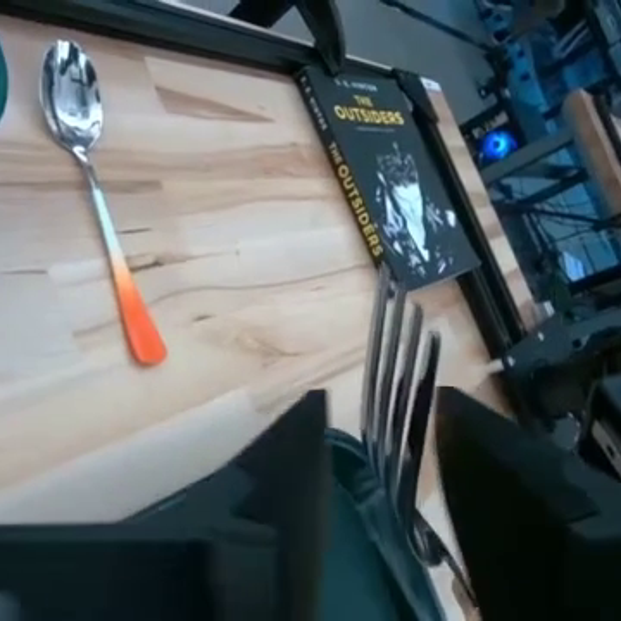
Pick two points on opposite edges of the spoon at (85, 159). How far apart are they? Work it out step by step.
Physical size ≈ 16.4 cm
Edges: (56, 43), (138, 362)
Apparent size = √((138 − 56)² + (362 − 43)²) = 329 px
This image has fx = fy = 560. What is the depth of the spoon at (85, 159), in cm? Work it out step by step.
Distance from the camera = focal length × physical size / apparent size = 560 × 16.4 / 329 = 27.9 cm
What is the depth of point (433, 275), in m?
0.506
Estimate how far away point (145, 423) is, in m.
0.270
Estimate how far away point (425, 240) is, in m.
0.515
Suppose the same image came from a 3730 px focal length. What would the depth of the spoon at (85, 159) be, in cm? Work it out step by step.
Distance from the camera = focal length × physical size / apparent size = 3730 × 16.4 / 329 = 185.9 cm
